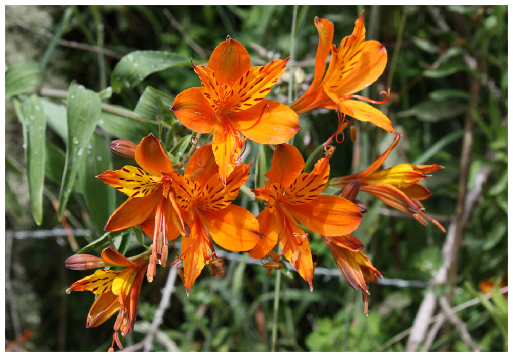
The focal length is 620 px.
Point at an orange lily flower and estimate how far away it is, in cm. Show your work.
Location: (212, 213)
Endpoints: (188, 293), (209, 145)
Apparent size = sqrt((209 - 188)^2 + (293 - 145)^2) = 149 px
Real size: about 8.8 cm
Depth = focal length * real size / apparent size = 620 * 8.8 / 149 = 36.6 cm
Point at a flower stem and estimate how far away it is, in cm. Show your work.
Location: (276, 310)
Endpoints: (273, 351), (278, 270)
Apparent size = sqrt((278 - 273)^2 + (351 - 270)^2) = 81 px
Real size: about 5.7 cm
Depth = focal length * real size / apparent size = 620 * 5.7 / 81 = 43.6 cm
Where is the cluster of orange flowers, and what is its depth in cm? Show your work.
Location: (225, 177)
Endpoints: (71, 285), (384, 67)
Apparent size = sqrt((384 - 71)^2 + (285 - 67)^2) = 381 px
Real size: about 22.8 cm
Depth = focal length * real size / apparent size = 620 * 22.8 / 381 = 37.1 cm
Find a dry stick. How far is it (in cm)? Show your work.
Location: (446, 266)
Endpoints: (409, 349), (484, 167)
Apparent size = sqrt((484 - 409)^2 + (349 - 167)^2) = 197 px
Real size: about 19.3 cm
Depth = focal length * real size / apparent size = 620 * 19.3 / 197 = 60.7 cm
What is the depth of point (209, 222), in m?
0.377
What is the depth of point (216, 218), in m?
0.376
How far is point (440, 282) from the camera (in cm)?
60.8
